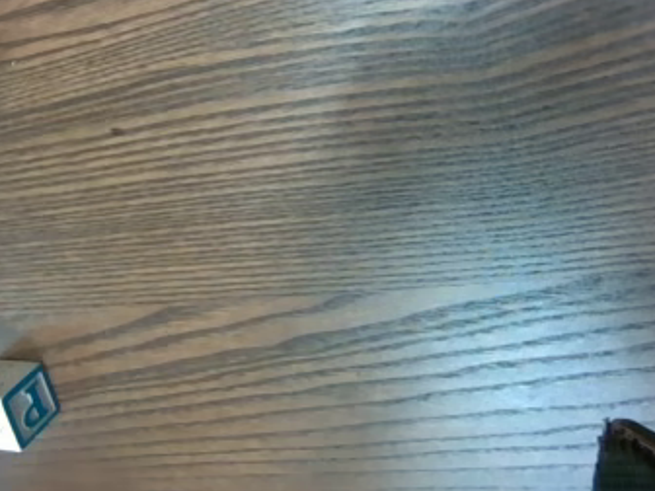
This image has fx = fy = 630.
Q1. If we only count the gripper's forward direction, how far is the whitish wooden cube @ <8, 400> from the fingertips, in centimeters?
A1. Something like 14.8 centimeters.

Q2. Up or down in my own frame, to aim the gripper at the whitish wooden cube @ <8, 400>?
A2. It's down.

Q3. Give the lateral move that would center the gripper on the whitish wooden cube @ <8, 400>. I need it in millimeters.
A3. About 124 millimeters to the left.

